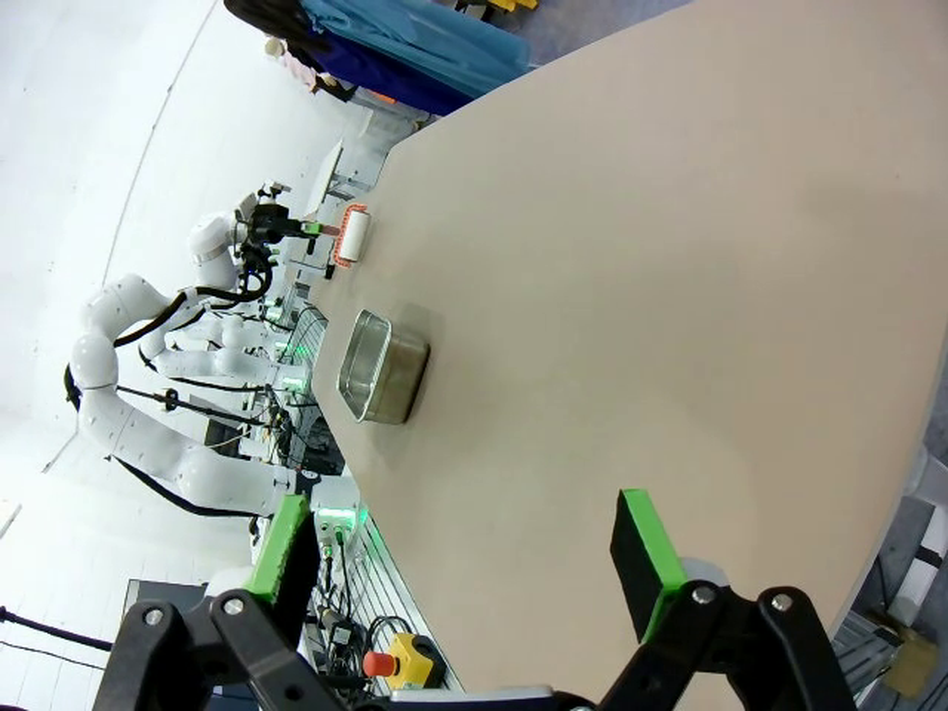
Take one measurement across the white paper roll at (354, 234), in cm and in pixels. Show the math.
Real size: about 10.0 cm
Edges: (348, 258), (361, 212)
Size in pixels = sqrt((361 - 348)^2 + (258 - 212)^2) = 48 px
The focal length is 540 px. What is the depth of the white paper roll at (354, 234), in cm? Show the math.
Depth = focal length * real size / size in pixels = 540 * 10.0 / 48 = 112.5 cm
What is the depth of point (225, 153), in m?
4.418
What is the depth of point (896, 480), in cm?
17.1
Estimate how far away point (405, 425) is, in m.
0.640
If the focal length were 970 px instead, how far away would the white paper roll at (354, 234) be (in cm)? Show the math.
Depth = focal length * real size / size in pixels = 970 * 10.0 / 48 = 202.1 cm
